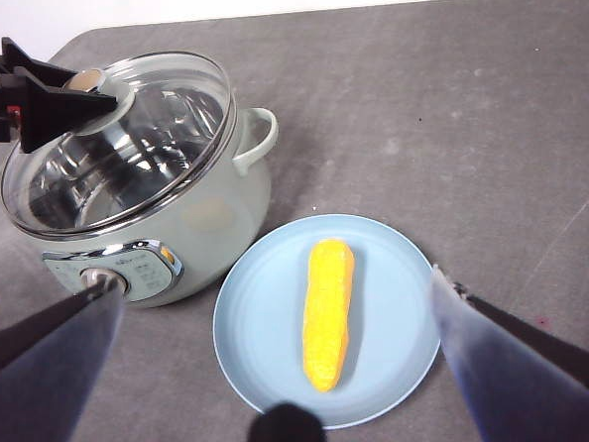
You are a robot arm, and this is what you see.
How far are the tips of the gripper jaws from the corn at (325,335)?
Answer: Roughly 239 millimetres
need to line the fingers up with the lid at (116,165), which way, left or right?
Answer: Left
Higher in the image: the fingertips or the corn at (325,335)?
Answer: The fingertips
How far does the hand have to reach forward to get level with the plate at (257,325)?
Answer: Roughly 228 millimetres
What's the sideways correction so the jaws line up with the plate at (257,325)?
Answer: 20 millimetres left
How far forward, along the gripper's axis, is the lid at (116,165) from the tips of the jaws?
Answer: Roughly 388 millimetres
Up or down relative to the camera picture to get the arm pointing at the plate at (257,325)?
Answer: Down
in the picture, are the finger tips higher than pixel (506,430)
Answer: Yes
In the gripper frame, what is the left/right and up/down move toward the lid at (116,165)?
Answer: 189 millimetres left / 75 millimetres down
